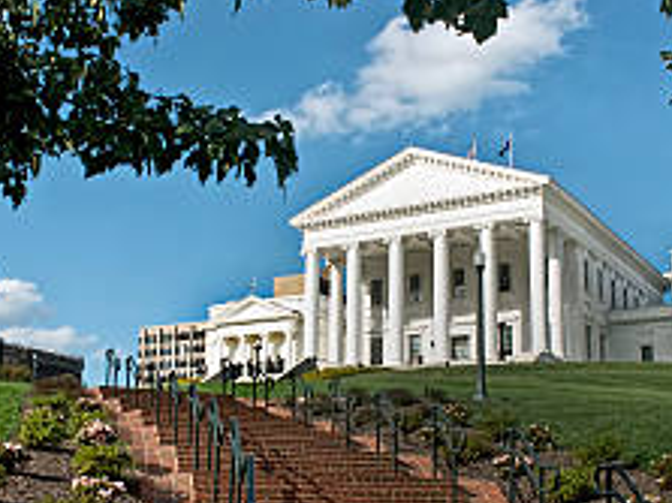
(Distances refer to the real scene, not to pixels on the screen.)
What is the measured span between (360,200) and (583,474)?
5451cm

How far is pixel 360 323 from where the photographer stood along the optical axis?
63.2m

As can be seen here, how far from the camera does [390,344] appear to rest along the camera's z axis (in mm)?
65109

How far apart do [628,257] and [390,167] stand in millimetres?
27537

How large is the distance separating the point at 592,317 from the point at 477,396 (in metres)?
49.1

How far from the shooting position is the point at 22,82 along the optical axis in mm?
5434

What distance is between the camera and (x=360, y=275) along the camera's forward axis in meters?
66.2

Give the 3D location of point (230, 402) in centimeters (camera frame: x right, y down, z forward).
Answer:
(-211, 299, 1880)

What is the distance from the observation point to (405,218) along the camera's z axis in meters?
63.9

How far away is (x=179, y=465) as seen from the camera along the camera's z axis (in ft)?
42.4

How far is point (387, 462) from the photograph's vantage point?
13.7 meters

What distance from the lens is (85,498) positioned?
9063 mm

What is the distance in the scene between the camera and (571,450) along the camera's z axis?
15.4m

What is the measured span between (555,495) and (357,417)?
8.04 metres

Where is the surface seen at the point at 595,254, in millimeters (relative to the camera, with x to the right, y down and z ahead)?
(18950, 374, 72634)

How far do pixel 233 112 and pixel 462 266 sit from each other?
64354mm

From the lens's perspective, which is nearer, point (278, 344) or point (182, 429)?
point (182, 429)

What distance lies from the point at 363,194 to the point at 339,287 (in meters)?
6.54

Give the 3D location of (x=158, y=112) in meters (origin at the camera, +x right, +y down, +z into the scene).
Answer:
(-0.90, -0.69, 4.87)
